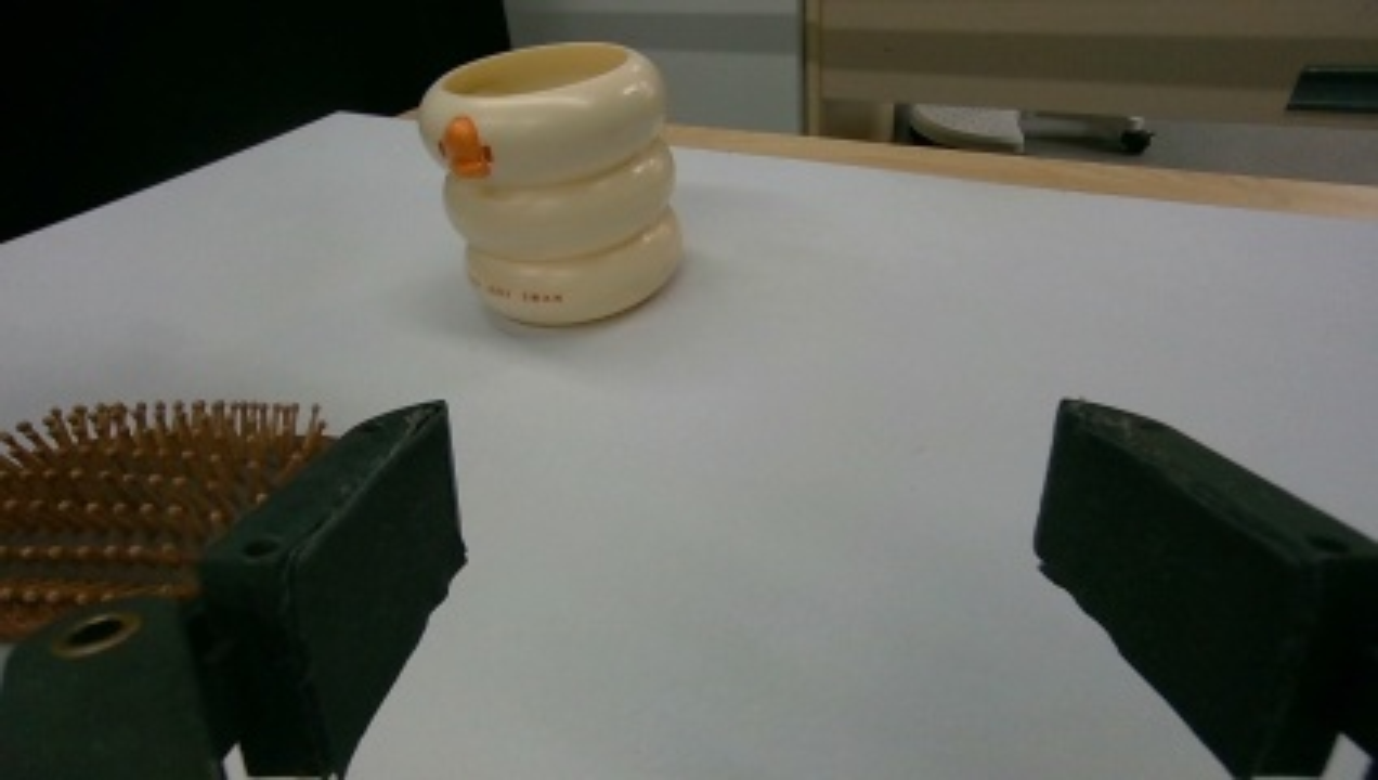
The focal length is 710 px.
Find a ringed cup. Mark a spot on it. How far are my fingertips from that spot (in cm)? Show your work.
Where the fingertips would meet: pixel (742, 443), depth ≈ 11.2 cm
Ringed cup: pixel (554, 173), depth ≈ 26.8 cm
Ahead = object depth − fingertip depth = 26.8 − 11.2 = 15.6 cm
Right of the fingertips ≈ -5.9 cm
Down from the fingertips ≈ -9.1 cm
Total distance = √(ahead² + right² + down²) = √(15.6² + (-5.9)² + (-9.1)²) = 19.0 cm
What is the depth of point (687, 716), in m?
0.172
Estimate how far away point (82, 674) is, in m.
0.056
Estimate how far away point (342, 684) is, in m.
0.070
